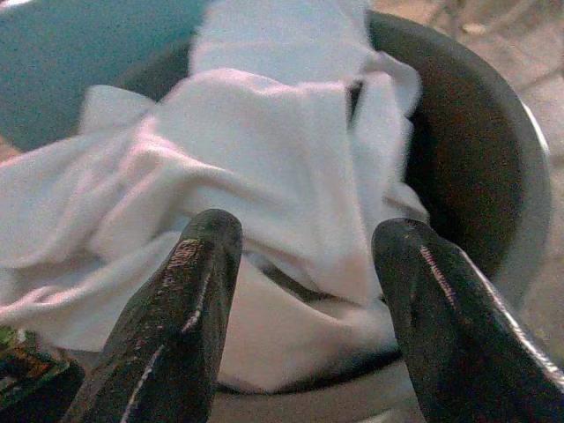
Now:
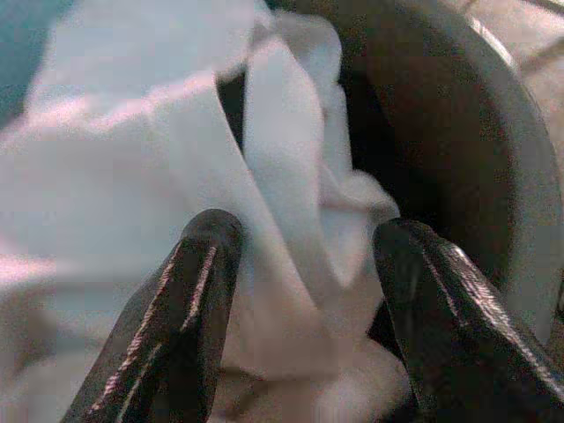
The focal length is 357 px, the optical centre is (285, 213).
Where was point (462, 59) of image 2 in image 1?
[510, 124]
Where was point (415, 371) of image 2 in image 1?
on the gripper
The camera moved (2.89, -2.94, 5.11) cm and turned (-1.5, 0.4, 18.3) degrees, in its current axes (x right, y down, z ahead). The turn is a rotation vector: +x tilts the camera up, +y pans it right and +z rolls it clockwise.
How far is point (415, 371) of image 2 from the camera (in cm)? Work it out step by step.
Match in image 1: it moves with the camera, so can't triangulate
Estimated depth ~ 7.6 cm
